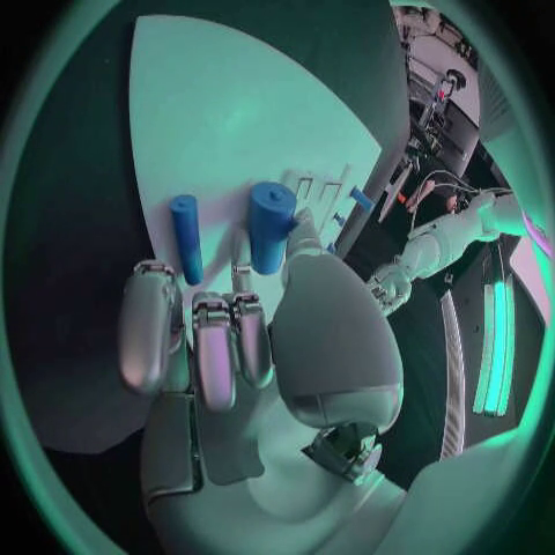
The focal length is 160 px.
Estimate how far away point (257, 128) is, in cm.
8.2
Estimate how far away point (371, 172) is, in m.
0.284
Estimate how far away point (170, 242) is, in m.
0.086
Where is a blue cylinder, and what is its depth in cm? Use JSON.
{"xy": [184, 208], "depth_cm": 6.8}
